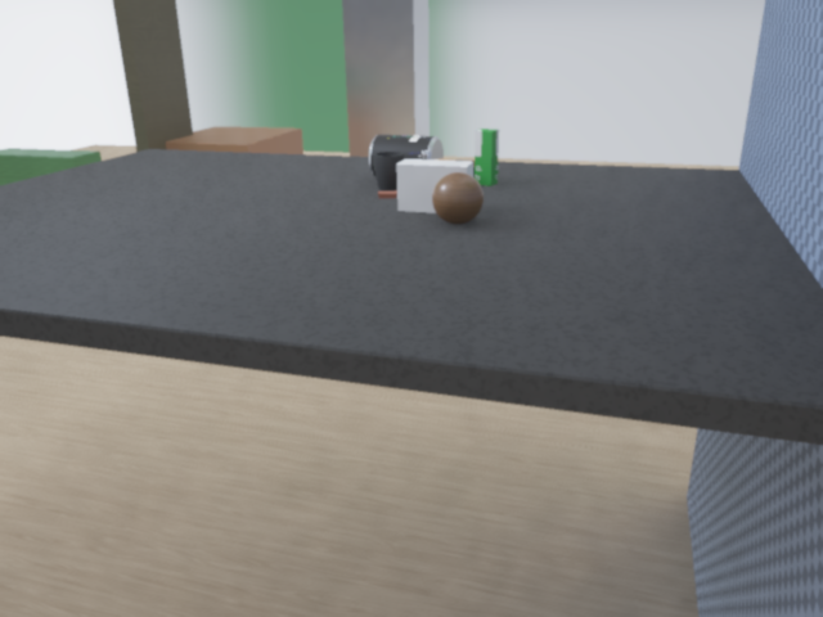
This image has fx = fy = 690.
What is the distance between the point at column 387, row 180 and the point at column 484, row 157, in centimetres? 16.1
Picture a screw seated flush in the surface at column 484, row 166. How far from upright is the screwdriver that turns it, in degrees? 90
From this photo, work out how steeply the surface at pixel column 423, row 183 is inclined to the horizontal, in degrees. 90
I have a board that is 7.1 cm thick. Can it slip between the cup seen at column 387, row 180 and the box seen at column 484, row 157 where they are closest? yes
